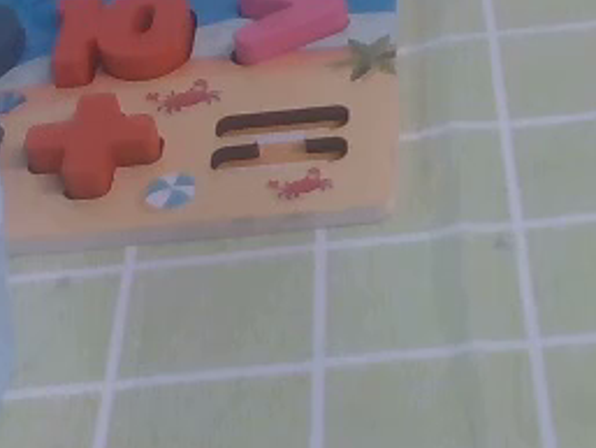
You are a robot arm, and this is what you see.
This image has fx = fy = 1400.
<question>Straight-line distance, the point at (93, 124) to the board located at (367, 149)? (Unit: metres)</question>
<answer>about 0.078 metres</answer>
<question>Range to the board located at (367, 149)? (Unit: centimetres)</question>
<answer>about 38.0 centimetres</answer>
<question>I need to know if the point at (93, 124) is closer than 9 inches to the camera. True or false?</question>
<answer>false</answer>
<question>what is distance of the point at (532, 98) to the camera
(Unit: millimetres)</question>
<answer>about 388 millimetres</answer>
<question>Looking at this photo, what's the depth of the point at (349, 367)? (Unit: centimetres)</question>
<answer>about 32.4 centimetres</answer>
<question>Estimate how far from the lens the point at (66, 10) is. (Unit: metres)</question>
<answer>about 0.453 metres</answer>
